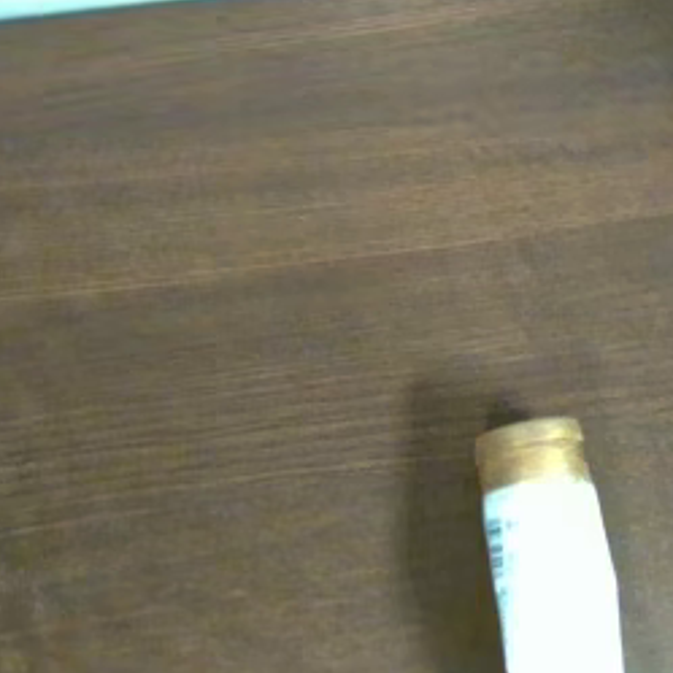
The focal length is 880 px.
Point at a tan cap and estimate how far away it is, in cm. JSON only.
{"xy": [525, 452], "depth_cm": 38.2}
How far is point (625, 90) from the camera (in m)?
0.456
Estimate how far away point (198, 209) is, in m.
0.431
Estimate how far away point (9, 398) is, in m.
0.410
